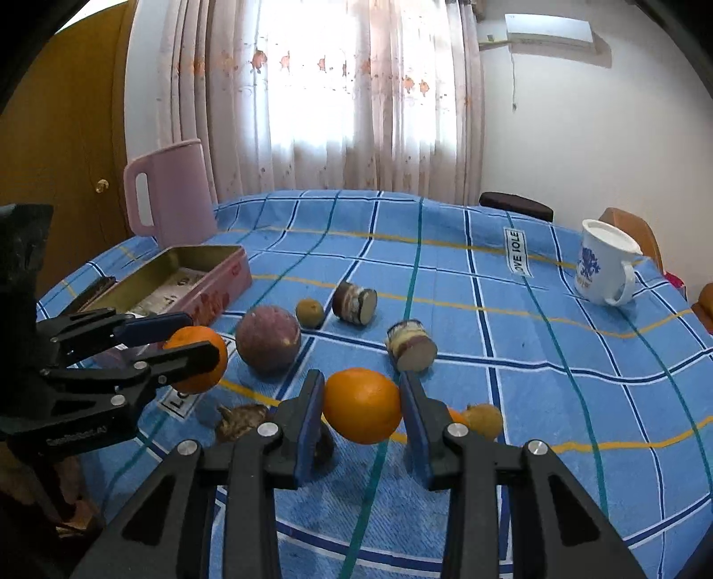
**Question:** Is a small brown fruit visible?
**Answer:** Yep

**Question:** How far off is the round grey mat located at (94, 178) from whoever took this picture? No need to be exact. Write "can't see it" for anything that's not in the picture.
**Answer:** can't see it

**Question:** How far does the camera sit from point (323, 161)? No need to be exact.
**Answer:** Roughly 48 in from the viewpoint.

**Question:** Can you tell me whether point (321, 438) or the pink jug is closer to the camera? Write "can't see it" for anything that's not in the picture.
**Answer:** Closer: point (321, 438)

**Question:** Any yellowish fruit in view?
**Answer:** Yep

